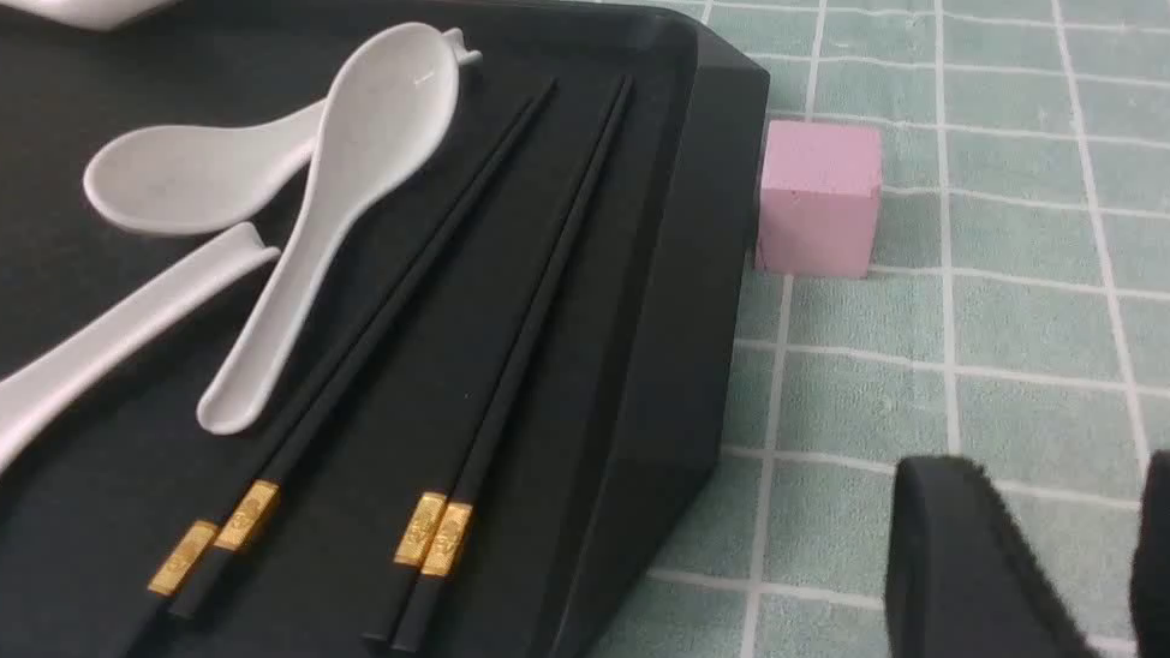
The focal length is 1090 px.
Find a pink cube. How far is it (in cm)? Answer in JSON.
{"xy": [817, 196], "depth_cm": 31.7}
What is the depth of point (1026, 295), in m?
0.327
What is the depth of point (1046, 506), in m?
0.274
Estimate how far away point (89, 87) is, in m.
0.415
